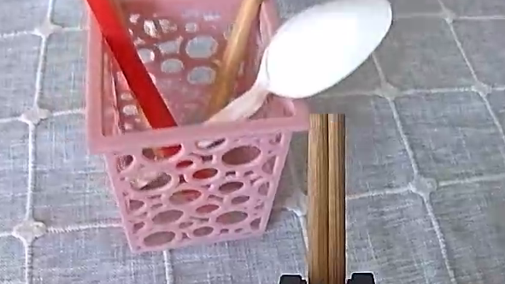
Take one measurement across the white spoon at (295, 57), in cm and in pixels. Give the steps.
Real size ≈ 2.8 cm
Opposite edges: (280, 25), (314, 95)
Size in pixels = sqrt((314 - 280)^2 + (95 - 25)^2) = 78 px
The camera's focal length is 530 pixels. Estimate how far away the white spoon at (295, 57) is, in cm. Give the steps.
Distance from the camera = focal length * real size / size in pixels = 530 * 2.8 / 78 = 19.0 cm
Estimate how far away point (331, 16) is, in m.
0.175
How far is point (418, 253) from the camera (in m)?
0.276
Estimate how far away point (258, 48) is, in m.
0.222
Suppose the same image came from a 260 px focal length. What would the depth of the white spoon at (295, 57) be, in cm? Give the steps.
Distance from the camera = focal length * real size / size in pixels = 260 * 2.8 / 78 = 9.3 cm
